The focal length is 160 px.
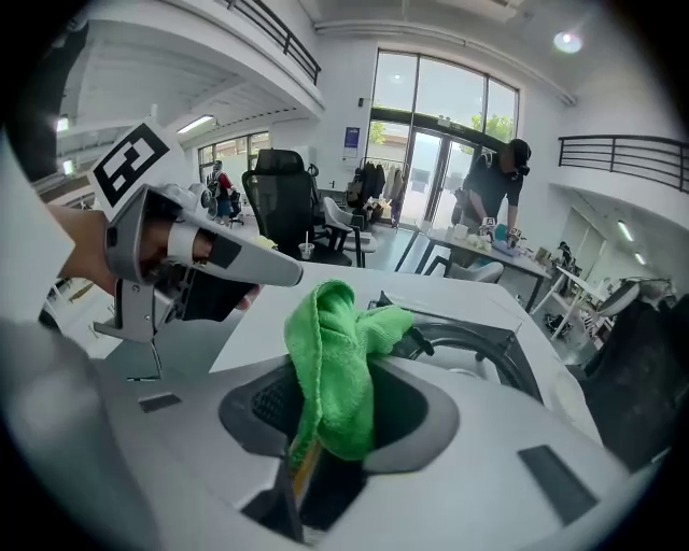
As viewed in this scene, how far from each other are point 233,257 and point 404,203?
4.084 m

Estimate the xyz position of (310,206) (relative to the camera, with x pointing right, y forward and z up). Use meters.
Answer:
(-0.258, 1.204, 0.527)

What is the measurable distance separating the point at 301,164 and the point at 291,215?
0.391 meters

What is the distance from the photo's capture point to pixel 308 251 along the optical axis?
1.008 meters

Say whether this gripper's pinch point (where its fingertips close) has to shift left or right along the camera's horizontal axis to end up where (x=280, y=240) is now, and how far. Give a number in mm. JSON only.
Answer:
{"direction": "left", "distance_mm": 443}

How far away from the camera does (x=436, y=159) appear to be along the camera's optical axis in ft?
9.449

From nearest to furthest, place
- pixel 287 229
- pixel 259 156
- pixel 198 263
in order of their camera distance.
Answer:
pixel 198 263 < pixel 259 156 < pixel 287 229

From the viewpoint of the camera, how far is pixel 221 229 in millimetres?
92

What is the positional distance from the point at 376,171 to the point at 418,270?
2818 millimetres

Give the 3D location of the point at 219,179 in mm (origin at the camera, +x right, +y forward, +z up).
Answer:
(-2651, 2676, 2012)

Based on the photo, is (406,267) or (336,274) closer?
(336,274)

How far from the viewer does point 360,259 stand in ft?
4.459

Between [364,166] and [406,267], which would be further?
[364,166]

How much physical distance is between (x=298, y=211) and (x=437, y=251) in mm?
3038

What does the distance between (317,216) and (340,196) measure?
1.696 metres

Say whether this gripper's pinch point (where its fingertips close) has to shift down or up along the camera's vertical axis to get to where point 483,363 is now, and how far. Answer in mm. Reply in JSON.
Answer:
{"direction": "down", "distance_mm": 105}

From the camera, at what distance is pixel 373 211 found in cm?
344.4

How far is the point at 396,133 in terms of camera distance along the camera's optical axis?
2771 millimetres

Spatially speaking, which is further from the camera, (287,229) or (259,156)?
(287,229)

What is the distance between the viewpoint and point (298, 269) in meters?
0.141

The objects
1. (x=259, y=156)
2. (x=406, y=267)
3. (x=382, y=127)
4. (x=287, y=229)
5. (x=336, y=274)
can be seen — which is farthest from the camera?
(x=382, y=127)

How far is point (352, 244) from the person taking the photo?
1370 mm

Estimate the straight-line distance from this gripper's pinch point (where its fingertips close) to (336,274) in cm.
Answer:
29.3

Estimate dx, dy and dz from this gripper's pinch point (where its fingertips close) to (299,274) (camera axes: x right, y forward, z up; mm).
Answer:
(-33, 37, 52)

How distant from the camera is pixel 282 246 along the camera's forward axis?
1.127m

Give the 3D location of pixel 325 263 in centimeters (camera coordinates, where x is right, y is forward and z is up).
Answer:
(-11.8, 105.4, 6.8)

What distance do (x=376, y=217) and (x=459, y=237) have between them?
275.2 centimetres
